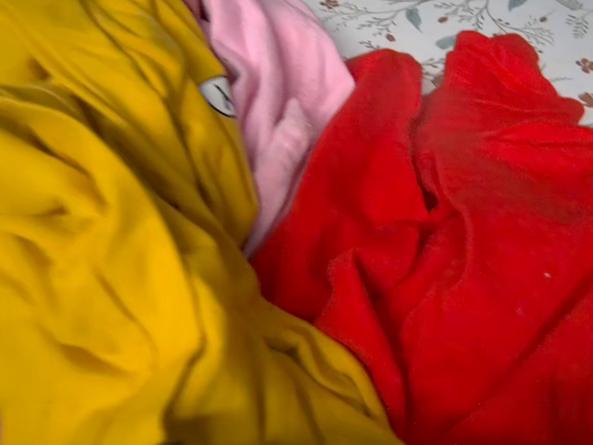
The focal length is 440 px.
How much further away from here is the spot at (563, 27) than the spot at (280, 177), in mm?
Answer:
That's about 125 millimeters.
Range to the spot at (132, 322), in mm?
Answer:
Estimated at 123 millimeters.
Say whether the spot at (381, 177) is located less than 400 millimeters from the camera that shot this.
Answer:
yes
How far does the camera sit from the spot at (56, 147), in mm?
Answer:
133 millimeters from the camera.
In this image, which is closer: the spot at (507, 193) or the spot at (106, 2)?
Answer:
the spot at (507, 193)
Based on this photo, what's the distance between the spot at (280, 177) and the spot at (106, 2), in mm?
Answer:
I'd say 96 millimeters.
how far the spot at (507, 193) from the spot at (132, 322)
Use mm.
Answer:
roughly 130 millimeters
